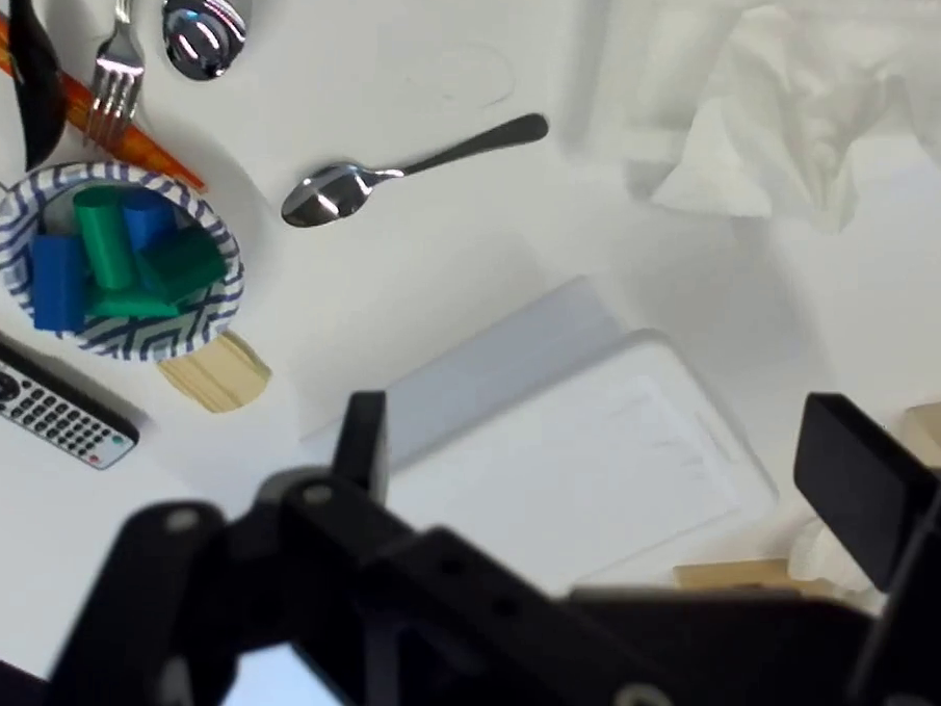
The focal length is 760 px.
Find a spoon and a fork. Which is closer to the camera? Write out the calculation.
Spoon: at (333, 192), depth ≈ 50.2 cm
Fork: at (121, 70), depth ≈ 44.6 cm
Compare the depths: 44.6 < 50.2
Closer to the camera: fork
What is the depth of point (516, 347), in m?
0.594
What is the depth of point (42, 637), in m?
0.748
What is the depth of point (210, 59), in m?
0.431
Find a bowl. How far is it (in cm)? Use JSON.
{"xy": [148, 340], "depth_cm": 51.0}
